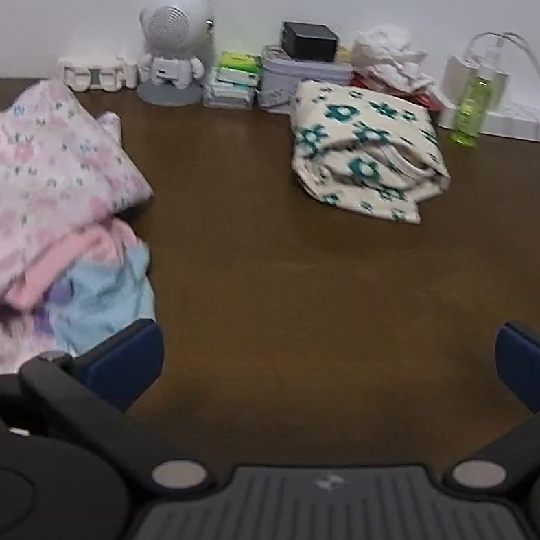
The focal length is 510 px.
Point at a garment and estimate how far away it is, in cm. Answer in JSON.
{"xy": [367, 152], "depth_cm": 44.0}
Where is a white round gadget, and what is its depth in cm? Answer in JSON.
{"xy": [177, 25], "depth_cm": 51.3}
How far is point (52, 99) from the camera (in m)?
0.354
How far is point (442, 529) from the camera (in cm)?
4.7
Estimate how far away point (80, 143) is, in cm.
35.2
